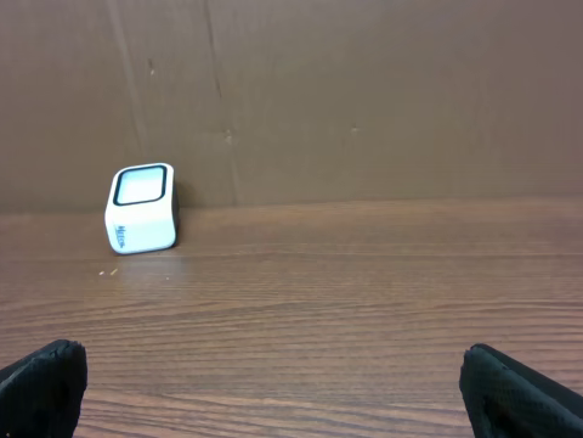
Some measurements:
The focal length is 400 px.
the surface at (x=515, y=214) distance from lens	0.544 metres
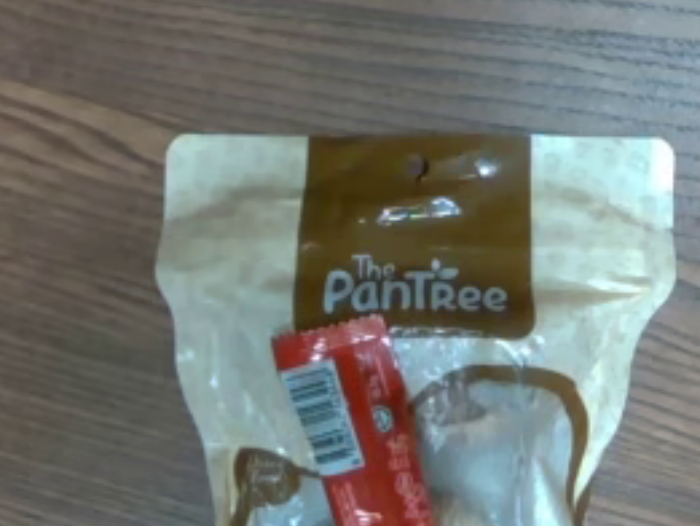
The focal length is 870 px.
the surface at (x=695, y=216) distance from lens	0.264 metres
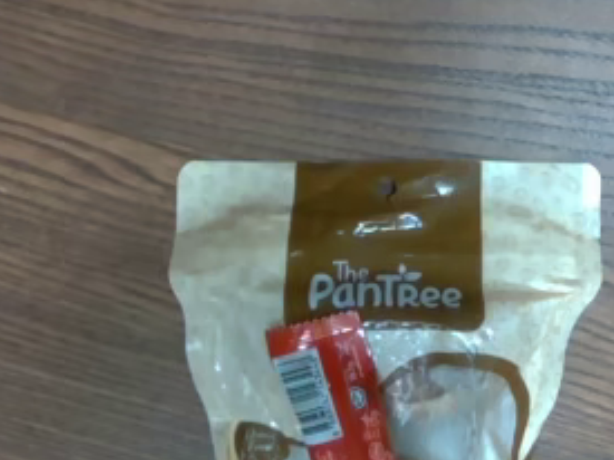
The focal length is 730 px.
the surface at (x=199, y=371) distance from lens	0.279 metres
